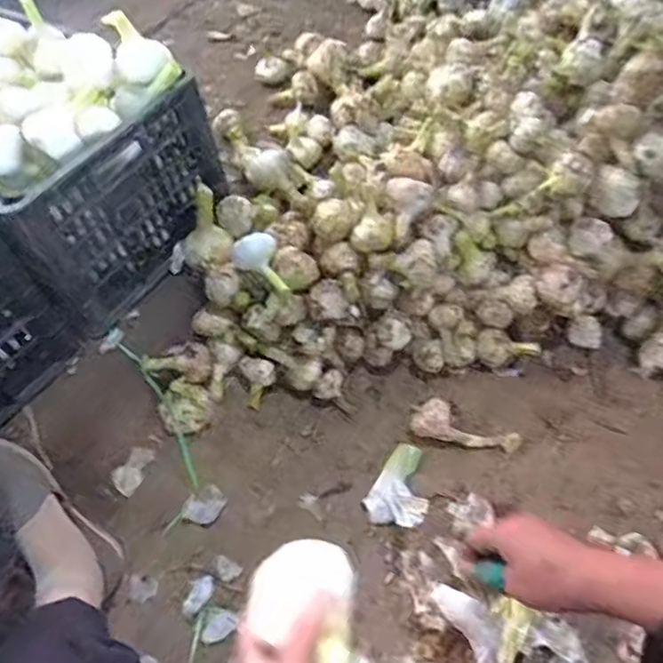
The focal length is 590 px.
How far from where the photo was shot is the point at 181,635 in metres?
0.68

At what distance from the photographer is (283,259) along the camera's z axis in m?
0.76

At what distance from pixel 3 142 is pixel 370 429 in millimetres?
568

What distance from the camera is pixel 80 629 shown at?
51.8 centimetres

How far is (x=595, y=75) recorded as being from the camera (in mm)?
829

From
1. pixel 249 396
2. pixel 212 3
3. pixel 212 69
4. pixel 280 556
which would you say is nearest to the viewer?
pixel 280 556

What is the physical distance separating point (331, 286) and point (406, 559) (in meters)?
0.35

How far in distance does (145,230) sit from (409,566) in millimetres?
547

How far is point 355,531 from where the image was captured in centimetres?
73.1

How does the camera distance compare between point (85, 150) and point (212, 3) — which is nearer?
point (85, 150)

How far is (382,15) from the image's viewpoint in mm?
1190

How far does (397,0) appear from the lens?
1221mm

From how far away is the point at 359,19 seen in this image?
1.26 meters

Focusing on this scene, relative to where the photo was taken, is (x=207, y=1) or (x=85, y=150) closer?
(x=85, y=150)

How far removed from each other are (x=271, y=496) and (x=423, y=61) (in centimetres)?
77.1

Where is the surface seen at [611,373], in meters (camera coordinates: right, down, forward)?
(0.396, 0.060, 0.828)

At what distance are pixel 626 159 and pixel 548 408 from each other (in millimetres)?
337

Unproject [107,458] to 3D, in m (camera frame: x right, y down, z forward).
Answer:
(-0.300, 0.170, 0.786)

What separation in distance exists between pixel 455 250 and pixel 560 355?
0.717 feet

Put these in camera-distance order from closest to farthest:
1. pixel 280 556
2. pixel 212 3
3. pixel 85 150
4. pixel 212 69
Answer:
pixel 280 556 → pixel 85 150 → pixel 212 69 → pixel 212 3

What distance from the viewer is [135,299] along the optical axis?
820 millimetres

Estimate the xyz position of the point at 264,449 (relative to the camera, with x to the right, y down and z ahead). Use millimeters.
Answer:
(-93, 163, 813)

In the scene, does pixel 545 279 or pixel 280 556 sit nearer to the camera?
pixel 280 556
